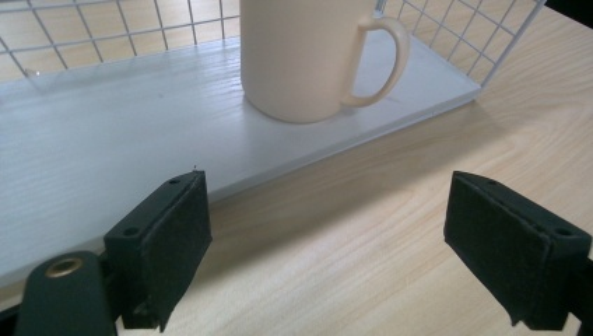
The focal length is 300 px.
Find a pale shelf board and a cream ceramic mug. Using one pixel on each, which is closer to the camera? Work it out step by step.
Pale shelf board: at (112, 126), depth ≈ 20.1 cm
Cream ceramic mug: at (304, 35), depth ≈ 16.3 cm
Compare the depths: 16.3 < 20.1
Answer: cream ceramic mug
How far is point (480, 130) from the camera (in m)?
0.263
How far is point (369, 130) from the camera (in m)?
0.224
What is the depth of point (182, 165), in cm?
18.8
